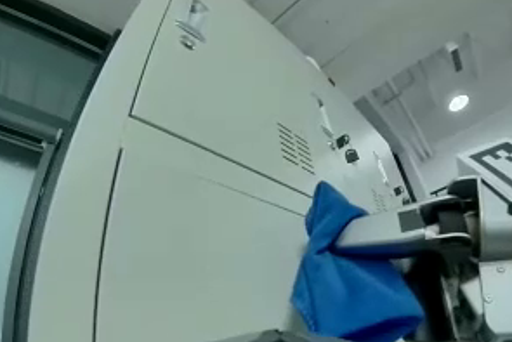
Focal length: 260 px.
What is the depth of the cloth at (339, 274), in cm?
20.7
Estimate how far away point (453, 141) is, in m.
6.414
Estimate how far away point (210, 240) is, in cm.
18.4
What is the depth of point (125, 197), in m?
0.147
